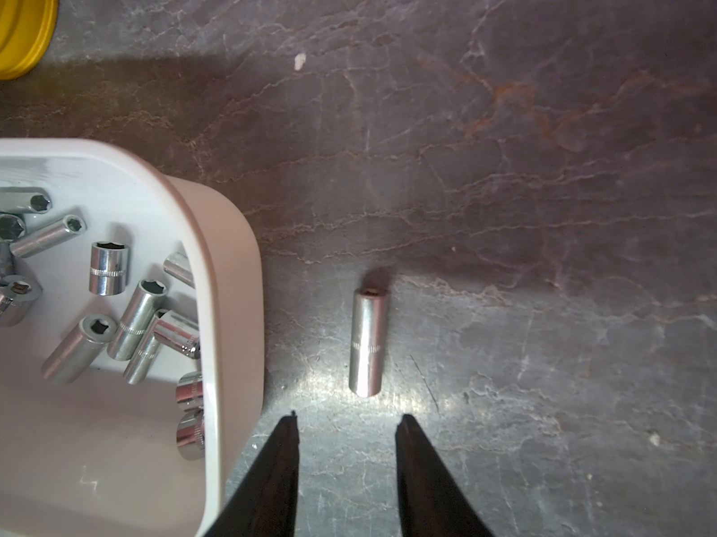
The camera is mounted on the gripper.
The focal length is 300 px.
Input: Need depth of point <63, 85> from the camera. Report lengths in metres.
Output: 0.16 m
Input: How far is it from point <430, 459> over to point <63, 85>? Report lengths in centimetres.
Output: 25 cm
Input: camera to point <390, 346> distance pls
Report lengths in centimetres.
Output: 16 cm
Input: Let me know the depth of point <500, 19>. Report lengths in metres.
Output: 0.13 m
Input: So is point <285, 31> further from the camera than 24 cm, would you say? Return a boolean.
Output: False
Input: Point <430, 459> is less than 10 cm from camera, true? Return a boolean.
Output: True
